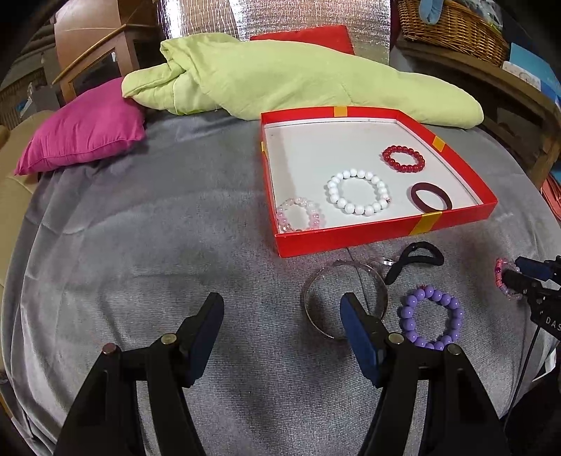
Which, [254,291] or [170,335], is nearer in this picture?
[170,335]

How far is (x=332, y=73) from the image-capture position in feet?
1.018

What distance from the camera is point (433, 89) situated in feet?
0.997

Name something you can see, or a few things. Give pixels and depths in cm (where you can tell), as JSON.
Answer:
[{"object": "light green quilt", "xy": [298, 77], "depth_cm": 31.3}, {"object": "white bead bracelet", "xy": [357, 191]}, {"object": "black hair tie", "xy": [417, 257]}, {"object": "wicker basket", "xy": [452, 27]}, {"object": "red bead bracelet", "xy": [403, 159]}, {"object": "silver bangle", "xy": [315, 291]}]

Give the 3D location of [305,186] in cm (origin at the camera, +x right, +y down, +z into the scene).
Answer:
(2.7, -5.9, 22.7)

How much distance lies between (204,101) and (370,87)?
33.0 centimetres

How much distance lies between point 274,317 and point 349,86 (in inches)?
16.52

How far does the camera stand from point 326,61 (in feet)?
0.984

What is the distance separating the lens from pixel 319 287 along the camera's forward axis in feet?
0.520

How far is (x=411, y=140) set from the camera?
283mm

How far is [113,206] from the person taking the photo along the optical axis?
0.263m

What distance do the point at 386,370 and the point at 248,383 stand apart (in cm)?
9.6

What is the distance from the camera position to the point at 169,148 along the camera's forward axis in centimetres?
37.3

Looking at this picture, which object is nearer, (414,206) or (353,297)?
(353,297)

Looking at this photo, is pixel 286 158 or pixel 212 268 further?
pixel 286 158

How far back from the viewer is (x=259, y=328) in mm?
143

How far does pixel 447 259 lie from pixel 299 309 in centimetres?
14.5

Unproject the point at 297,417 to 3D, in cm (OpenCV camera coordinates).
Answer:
(1.1, 11.4, 10.5)
